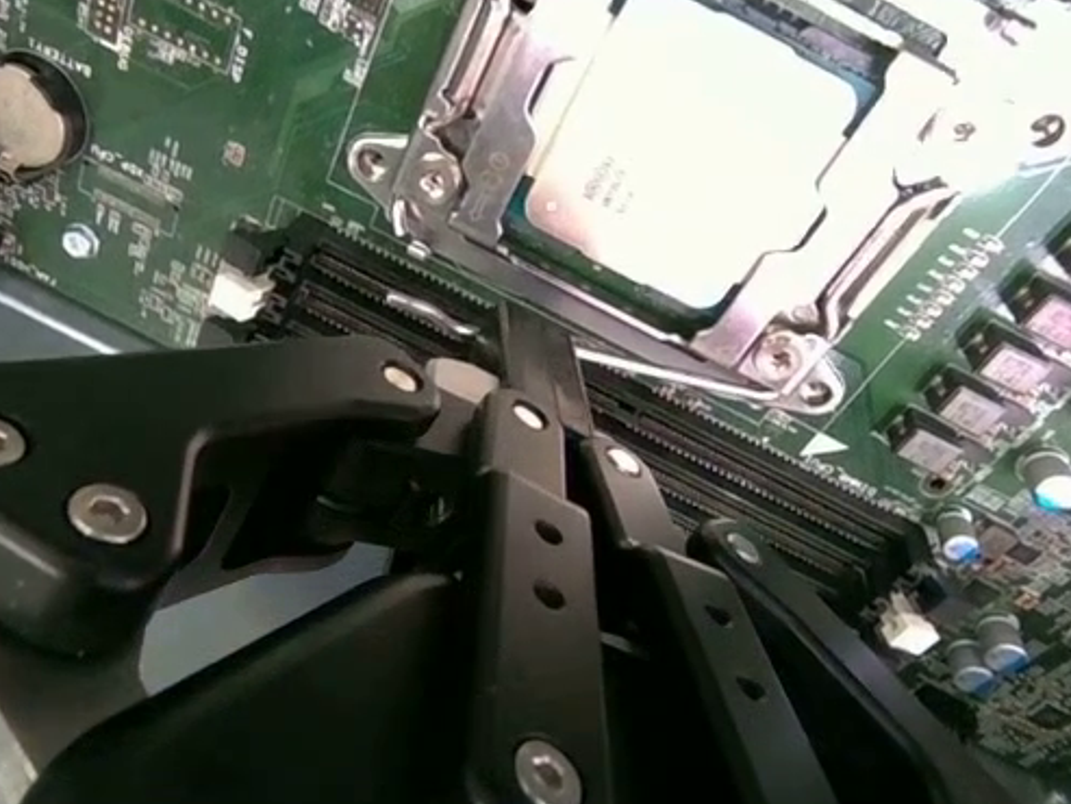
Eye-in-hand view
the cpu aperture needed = 2 in.
